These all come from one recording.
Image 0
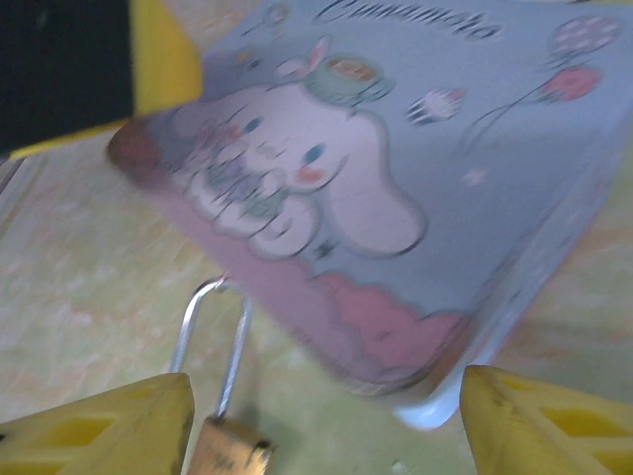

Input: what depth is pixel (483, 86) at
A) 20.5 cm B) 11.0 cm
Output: B
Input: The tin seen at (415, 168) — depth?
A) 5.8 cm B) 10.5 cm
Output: B
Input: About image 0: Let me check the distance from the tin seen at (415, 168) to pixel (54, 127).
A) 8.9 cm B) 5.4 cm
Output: A
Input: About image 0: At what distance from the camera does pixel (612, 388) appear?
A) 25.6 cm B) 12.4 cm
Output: B
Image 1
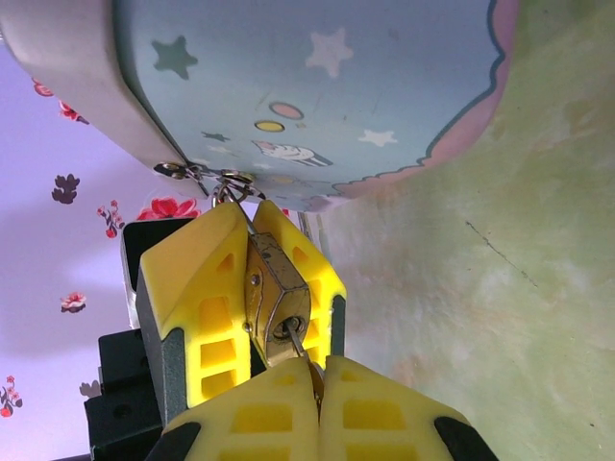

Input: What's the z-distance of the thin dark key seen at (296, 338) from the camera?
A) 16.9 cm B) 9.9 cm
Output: B
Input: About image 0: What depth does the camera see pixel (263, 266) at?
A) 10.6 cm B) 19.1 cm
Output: A
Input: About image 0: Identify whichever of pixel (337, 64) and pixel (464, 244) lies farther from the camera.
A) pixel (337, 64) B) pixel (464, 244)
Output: A
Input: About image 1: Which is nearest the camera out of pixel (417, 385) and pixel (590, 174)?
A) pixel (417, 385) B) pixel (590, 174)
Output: B
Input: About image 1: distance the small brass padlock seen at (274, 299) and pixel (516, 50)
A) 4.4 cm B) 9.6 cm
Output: B
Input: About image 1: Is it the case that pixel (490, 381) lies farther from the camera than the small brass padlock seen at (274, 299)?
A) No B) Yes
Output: B
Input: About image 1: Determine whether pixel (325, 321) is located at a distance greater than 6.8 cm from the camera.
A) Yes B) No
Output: A
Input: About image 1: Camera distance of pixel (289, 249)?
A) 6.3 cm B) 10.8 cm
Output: B
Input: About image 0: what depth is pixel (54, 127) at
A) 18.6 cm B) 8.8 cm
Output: B
